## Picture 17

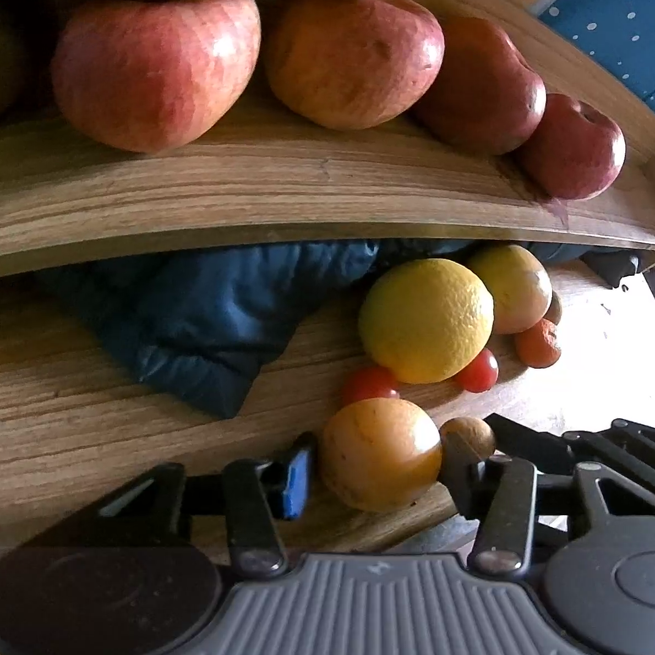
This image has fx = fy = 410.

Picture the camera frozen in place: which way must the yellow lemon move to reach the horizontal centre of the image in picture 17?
left
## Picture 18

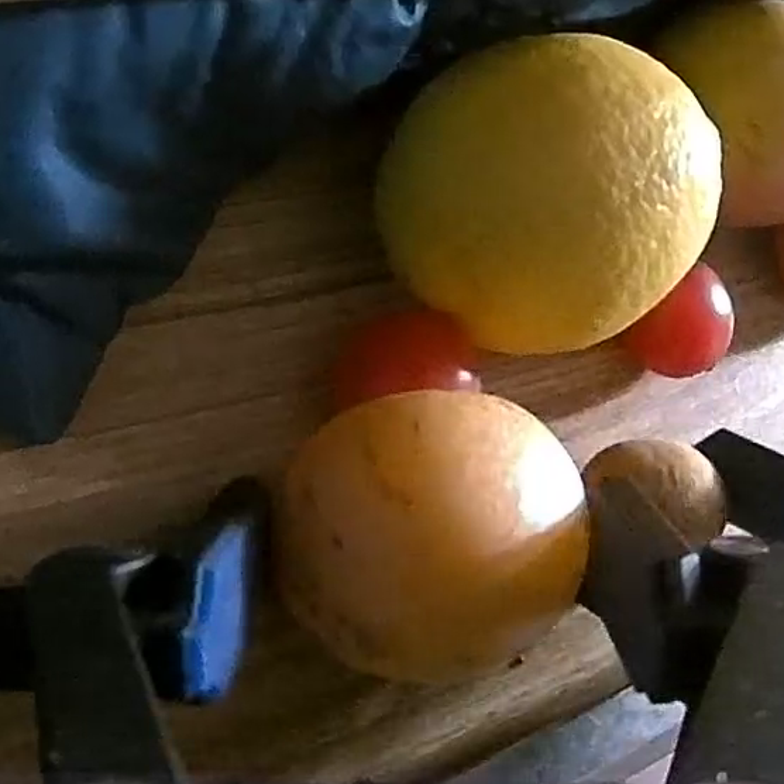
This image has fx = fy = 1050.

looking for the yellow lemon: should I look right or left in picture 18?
right
